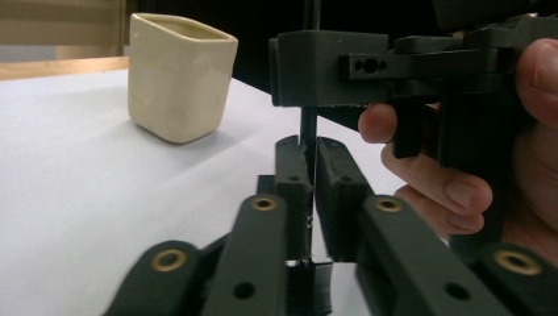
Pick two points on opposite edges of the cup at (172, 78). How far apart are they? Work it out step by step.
Actual span ≈ 9.6 cm
Edge pixels: (129, 70), (228, 90)
Span in pixels = √((228 − 129)² + (90 − 70)²) = 101 px
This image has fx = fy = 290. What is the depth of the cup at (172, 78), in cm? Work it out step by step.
Depth = focal length × actual span ÷ span in pixels = 290 × 9.6 ÷ 101 = 27.6 cm
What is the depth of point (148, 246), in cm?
18.7
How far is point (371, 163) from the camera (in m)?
0.389
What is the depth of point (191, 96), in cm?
26.7
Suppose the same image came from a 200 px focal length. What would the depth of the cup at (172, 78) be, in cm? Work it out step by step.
Depth = focal length × actual span ÷ span in pixels = 200 × 9.6 ÷ 101 = 19.0 cm
